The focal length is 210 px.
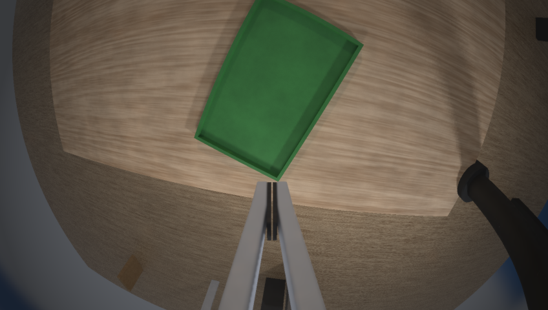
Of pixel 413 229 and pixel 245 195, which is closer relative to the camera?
pixel 245 195

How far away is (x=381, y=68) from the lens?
244mm

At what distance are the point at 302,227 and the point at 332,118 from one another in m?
1.324

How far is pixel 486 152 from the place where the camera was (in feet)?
3.319

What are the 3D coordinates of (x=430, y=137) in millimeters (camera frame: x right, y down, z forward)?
(263, -29, 275)

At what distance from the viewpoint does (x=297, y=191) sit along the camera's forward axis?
1.135ft

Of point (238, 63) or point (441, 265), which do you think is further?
point (441, 265)

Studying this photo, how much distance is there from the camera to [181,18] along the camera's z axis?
0.788ft

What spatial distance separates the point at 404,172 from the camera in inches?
12.13

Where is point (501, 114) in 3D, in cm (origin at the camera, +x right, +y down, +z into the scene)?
(177.4, -31.5, 86.2)

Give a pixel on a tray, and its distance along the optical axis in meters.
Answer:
(274,85), 0.272 meters

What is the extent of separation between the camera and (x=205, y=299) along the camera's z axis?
1.739 metres

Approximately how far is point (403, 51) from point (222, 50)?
26.0 cm

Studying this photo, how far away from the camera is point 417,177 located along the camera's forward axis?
309mm

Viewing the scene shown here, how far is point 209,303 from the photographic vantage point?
5.620 ft

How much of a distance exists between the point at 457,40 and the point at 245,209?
1461 millimetres

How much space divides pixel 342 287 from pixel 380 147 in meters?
2.186

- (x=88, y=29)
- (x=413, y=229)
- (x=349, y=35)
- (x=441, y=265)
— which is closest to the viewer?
(x=349, y=35)
